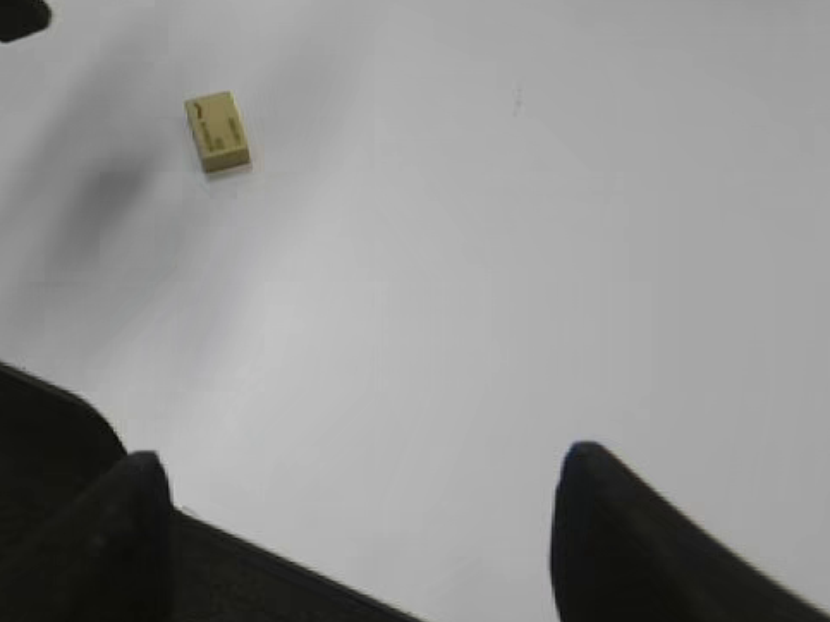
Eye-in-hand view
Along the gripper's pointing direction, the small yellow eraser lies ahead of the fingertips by 10.8 inches.
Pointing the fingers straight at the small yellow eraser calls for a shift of 2.5 inches left and 0.3 inches up.
